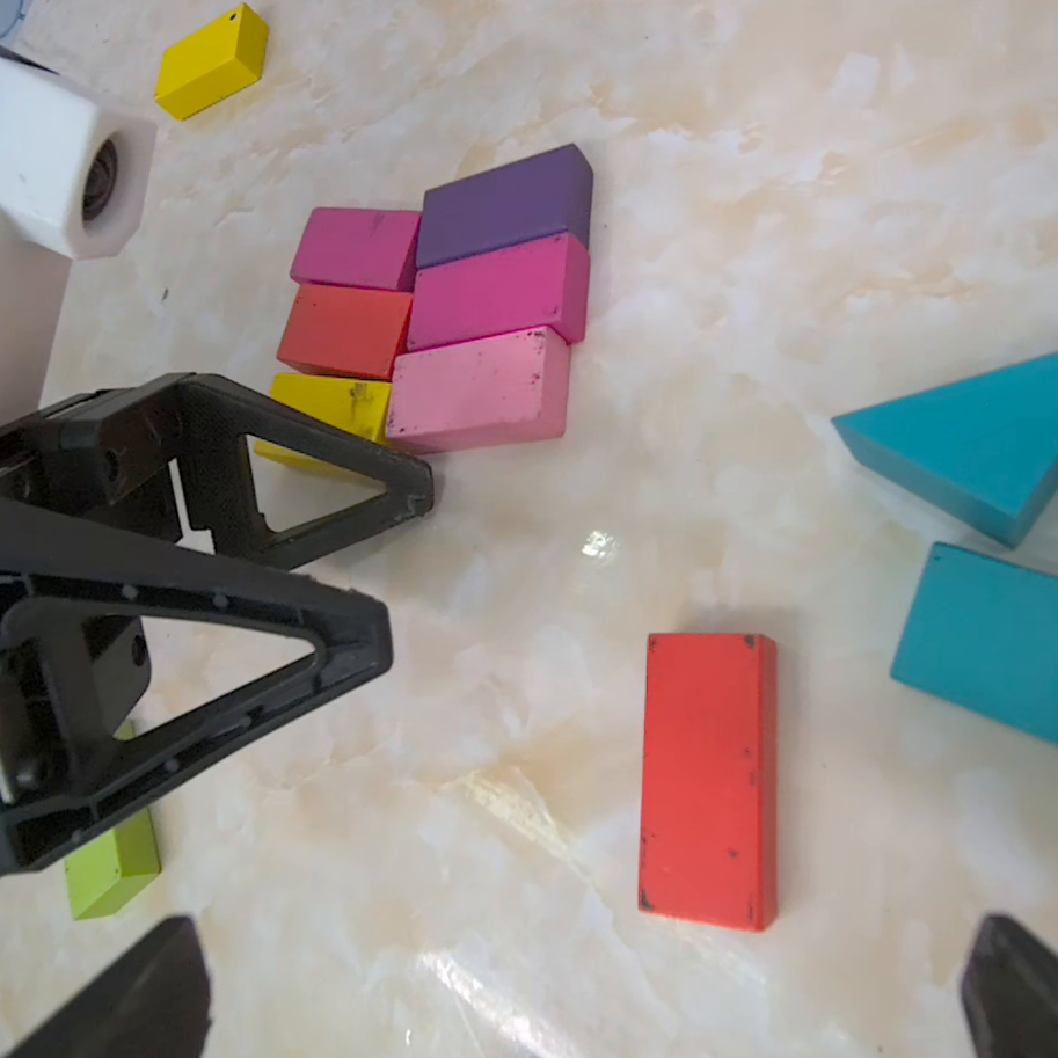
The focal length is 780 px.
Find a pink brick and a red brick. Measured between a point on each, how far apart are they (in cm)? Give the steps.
Pink brick: at (483, 386), depth ≈ 24.1 cm
Red brick: at (344, 328), depth ≈ 27.9 cm
Difference in the image plane ≈ 6.0 cm
Depth difference = 27.9 - 24.1 = 3.8 cm
Straight-line distance = √(difference in the image plane² + depth difference²) = √(6.0² + 3.8²) = 7.1 cm
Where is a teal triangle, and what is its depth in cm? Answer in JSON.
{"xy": [982, 438], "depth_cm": 15.5}
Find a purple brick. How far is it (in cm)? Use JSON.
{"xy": [506, 206], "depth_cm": 25.4}
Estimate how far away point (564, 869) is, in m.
0.208
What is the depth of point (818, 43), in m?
0.230
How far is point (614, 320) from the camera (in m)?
0.242
